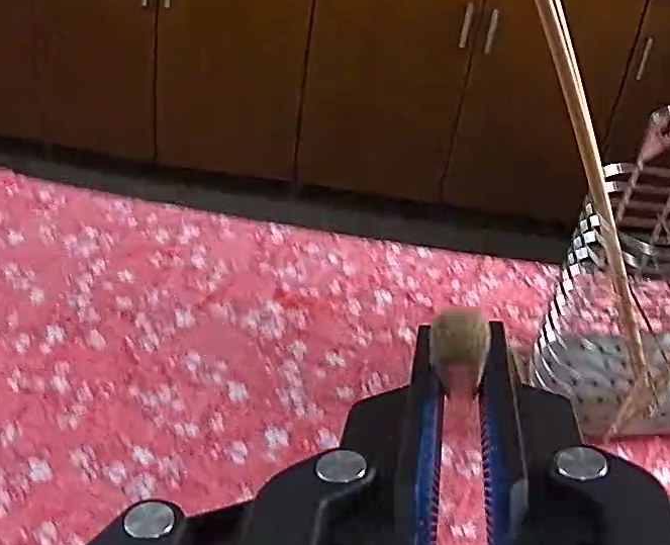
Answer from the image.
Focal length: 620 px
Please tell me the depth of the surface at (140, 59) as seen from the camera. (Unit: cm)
Somewhere near 142.8 centimetres.

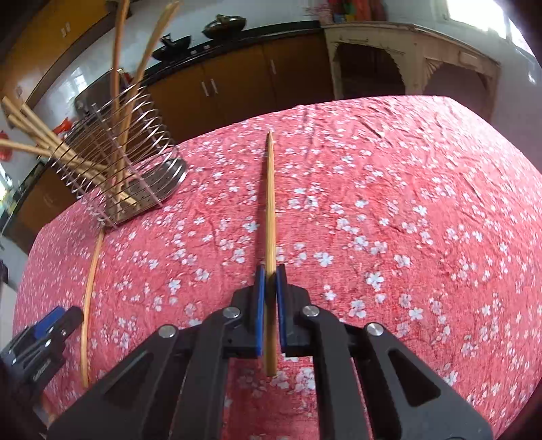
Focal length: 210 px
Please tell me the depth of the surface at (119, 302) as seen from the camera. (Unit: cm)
Somewhere near 14.4 centimetres.

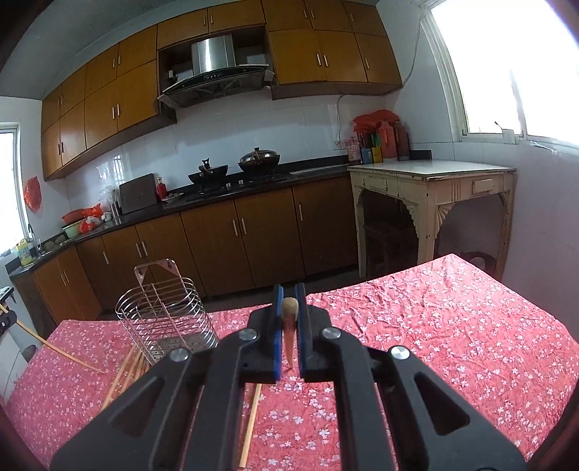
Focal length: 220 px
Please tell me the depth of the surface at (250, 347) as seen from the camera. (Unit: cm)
Somewhere near 7.4 centimetres.

